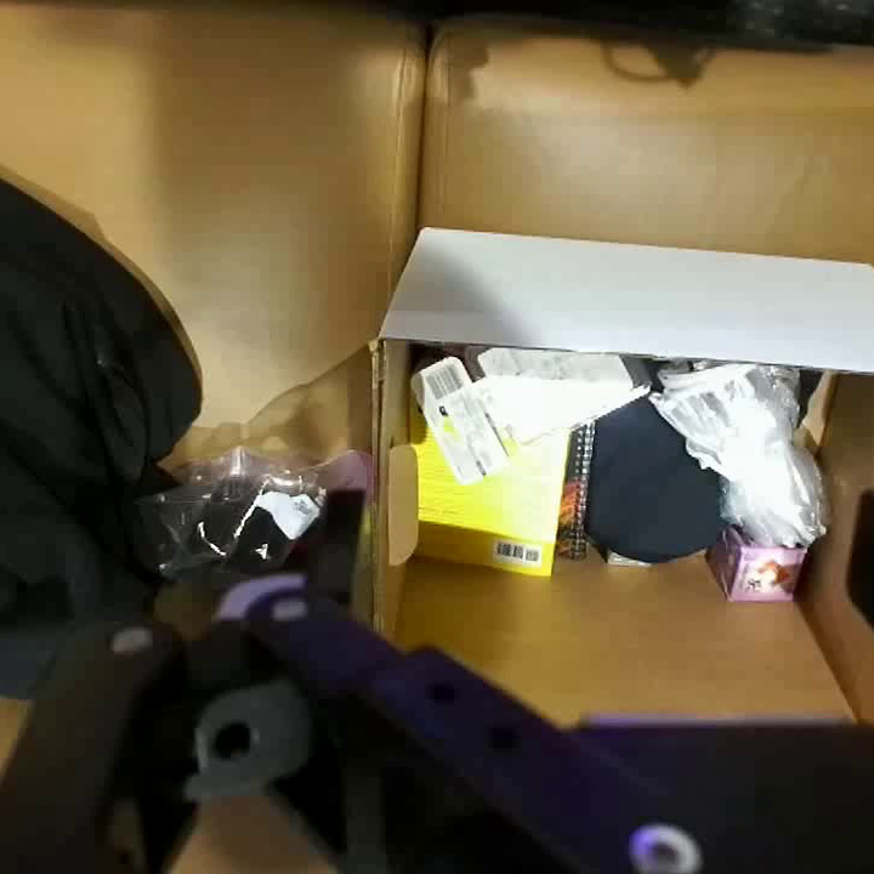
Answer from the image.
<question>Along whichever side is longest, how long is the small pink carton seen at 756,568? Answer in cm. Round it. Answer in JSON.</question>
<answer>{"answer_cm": 8}</answer>
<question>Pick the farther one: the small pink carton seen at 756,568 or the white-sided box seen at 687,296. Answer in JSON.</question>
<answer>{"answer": "small pink carton"}</answer>
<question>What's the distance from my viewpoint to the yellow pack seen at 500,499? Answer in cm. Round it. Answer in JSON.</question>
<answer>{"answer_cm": 82}</answer>
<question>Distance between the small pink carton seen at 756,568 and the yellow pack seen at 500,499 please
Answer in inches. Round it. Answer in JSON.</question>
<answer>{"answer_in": 10}</answer>
